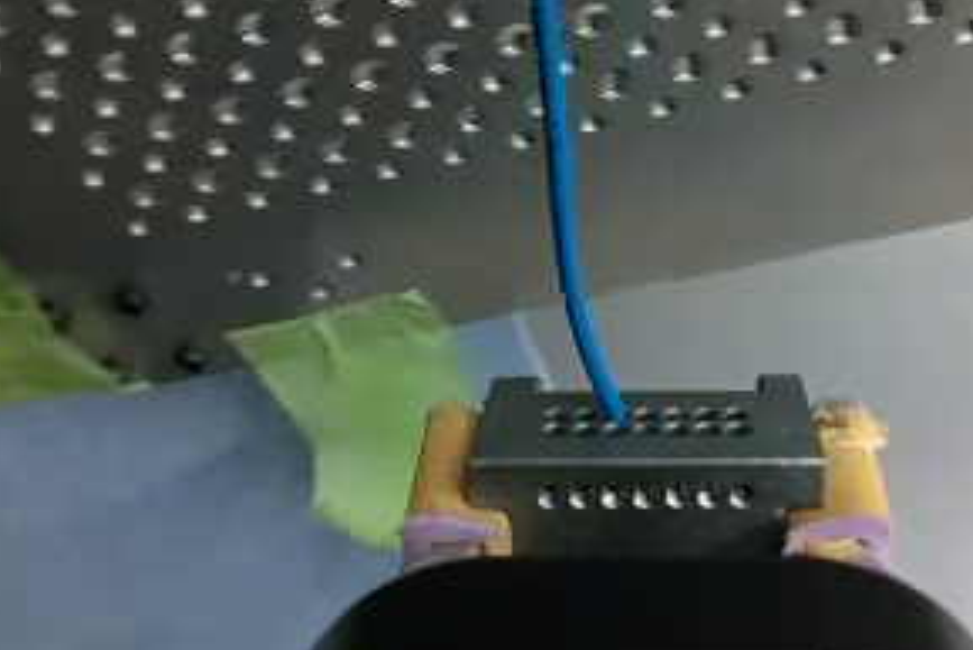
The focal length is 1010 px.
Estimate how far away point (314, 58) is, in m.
0.260
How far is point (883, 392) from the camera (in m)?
0.385
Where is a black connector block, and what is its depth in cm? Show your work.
Position in the image: (644, 479)
Edge pixels: (466, 468), (826, 463)
Size in pixels = sqrt((826 - 466)**2 + (468 - 463)**2) = 360 px
Real size ~ 4.1 cm
Depth = focal length * real size / size in pixels = 1010 * 4.1 / 360 = 11.5 cm
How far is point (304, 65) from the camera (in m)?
0.259
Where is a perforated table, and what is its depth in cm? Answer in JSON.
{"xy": [927, 65], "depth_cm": 26.4}
